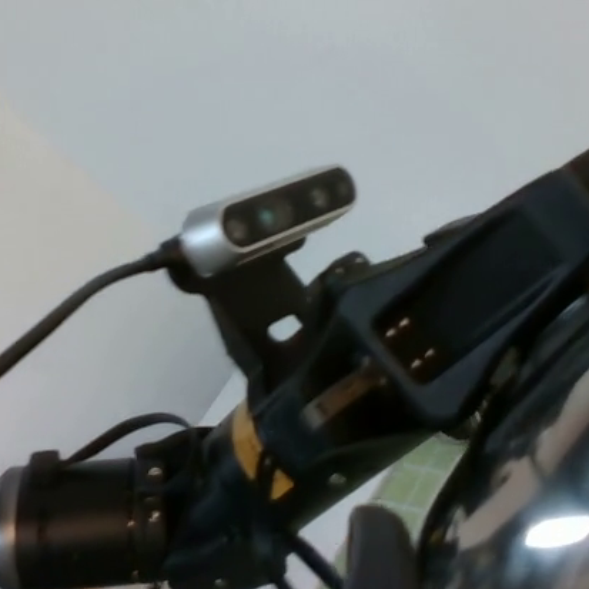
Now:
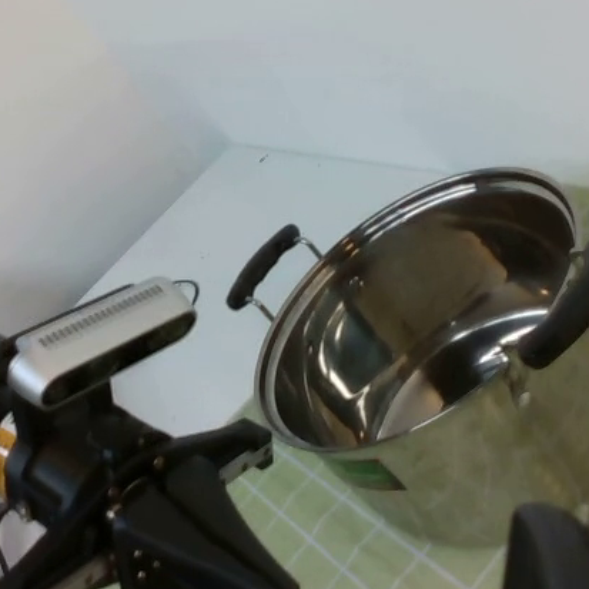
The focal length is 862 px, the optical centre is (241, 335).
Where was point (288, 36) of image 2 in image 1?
[337, 146]
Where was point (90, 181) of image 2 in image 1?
[162, 345]
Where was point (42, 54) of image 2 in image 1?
[102, 238]
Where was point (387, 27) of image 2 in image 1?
[433, 102]
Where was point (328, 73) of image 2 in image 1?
[381, 169]
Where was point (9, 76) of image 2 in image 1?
[76, 262]
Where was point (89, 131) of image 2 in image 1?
[154, 299]
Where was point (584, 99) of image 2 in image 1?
out of view
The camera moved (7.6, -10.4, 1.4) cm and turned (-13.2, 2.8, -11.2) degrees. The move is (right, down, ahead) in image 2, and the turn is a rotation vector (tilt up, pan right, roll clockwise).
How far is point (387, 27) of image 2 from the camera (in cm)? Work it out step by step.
Same point in image 1: (433, 102)
Lens distortion: small
Corrected for the turn = (433, 102) rotated by (13.2, -2.8, 11.2) degrees = (469, -81)
Shift in y = -81 - 27 = -108 px
Pixels from centre = -81 - 335 = -416 px
Depth = (focal length * move down - pixels from centre * move ahead) / shift = (862 * (-10.4) - (-416) * 1.4) / (-108) = (-8964.8 - (-582.4)) / (-108) = -8382.4 / (-108) = 77.6 cm
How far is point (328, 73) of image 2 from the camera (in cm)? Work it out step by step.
Same point in image 1: (381, 169)
Lens distortion: small
Corrected for the turn = (381, 169) rotated by (13.2, -2.8, 11.2) degrees = (398, -18)
Shift in y = -18 - 73 = -91 px
Pixels from centre = -18 - 335 = -353 px
Depth = (focal length * move down - pixels from centre * move ahead) / shift = (862 * (-10.4) - (-353) * 1.4) / (-91) = (-8964.8 - (-494.2)) / (-91) = -8470.6 / (-91) = 93.1 cm
